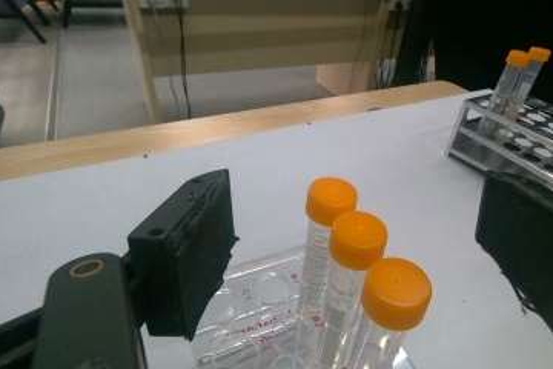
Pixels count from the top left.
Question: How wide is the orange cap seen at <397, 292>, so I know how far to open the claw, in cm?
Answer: 2.0cm

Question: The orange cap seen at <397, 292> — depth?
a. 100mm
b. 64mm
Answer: a

